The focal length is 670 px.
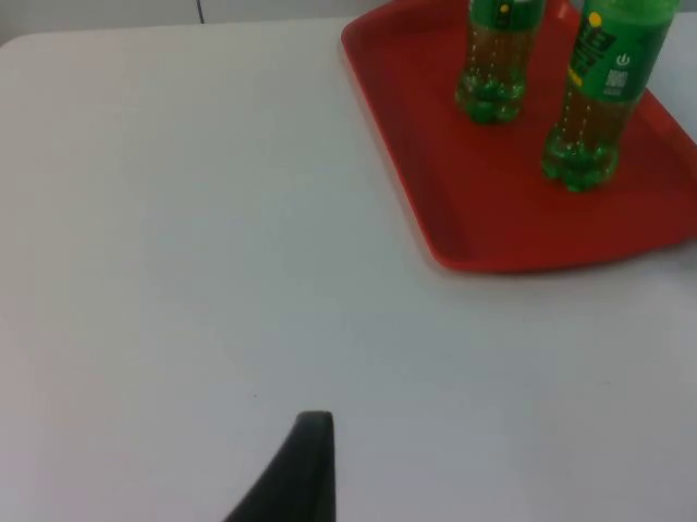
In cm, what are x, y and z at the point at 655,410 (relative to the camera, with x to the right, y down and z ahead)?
(19.3, 8.8, 43.2)

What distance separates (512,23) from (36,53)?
479 mm

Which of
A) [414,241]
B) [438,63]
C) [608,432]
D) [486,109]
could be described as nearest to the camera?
[608,432]

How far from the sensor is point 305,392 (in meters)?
0.440

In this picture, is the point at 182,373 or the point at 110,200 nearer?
the point at 182,373

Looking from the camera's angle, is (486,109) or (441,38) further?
(441,38)

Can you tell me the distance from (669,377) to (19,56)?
26.34 inches

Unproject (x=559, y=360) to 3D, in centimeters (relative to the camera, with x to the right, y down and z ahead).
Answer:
(14.0, 5.9, 45.6)

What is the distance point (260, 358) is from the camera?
1.499 feet

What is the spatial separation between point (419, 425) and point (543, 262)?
0.523 ft

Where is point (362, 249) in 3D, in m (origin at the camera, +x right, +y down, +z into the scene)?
(0.007, -0.018, 0.519)

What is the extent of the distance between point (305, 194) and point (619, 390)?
0.283 metres

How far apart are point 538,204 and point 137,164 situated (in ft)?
1.122

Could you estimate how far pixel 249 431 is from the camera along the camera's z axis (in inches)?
16.66

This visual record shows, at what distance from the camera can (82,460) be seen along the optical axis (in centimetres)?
41.1

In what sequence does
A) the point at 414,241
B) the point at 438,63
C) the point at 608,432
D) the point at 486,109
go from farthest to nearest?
the point at 438,63
the point at 486,109
the point at 414,241
the point at 608,432

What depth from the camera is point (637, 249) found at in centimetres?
50.5

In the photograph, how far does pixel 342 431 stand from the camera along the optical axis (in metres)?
0.422

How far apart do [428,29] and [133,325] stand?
0.446 m

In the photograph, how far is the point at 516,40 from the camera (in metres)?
0.541

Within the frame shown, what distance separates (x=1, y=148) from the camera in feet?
1.957

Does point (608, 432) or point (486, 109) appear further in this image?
point (486, 109)

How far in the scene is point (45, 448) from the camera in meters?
0.416
